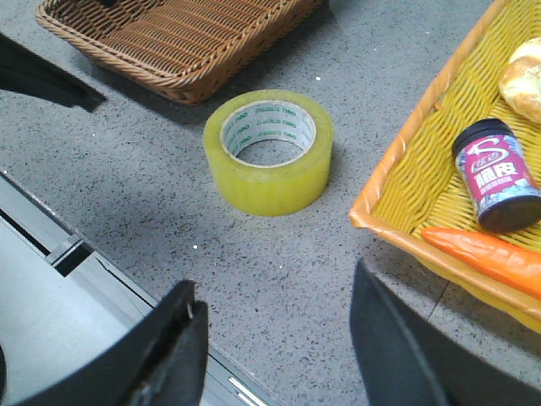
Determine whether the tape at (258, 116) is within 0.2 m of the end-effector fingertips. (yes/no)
No
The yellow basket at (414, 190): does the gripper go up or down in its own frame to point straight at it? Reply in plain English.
Move the gripper down.
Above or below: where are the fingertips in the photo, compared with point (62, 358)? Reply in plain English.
The fingertips appear above point (62, 358) in the photo.
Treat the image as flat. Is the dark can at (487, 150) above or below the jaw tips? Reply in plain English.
In the image, the dark can at (487, 150) is above the jaw tips.
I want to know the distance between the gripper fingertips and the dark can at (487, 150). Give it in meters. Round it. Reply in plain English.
Close to 0.27 m.
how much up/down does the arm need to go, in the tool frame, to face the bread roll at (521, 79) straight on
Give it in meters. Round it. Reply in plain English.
0.03 m up in the tool frame.
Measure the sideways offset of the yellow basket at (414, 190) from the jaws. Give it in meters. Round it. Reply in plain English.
Something like 0.11 m right.
